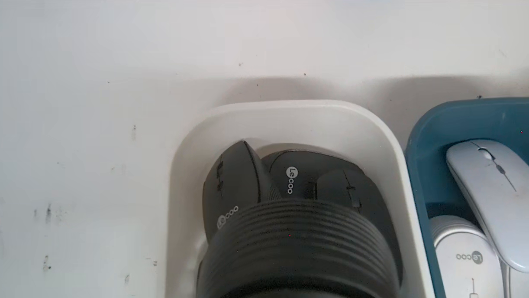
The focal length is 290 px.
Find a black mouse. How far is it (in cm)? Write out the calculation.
Position in the image: (240, 186)
Edge pixels: (202, 204), (264, 166)
Size in pixels = √((264 - 202)² + (204 - 166)²) = 73 px
Real size ≈ 5.4 cm
Depth = focal length × real size / size in pixels = 290 × 5.4 / 73 = 21.5 cm
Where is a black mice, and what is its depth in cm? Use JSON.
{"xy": [295, 168], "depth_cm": 22.9}
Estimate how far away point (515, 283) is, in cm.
21.9
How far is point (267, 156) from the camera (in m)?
0.24
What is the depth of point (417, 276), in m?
0.18
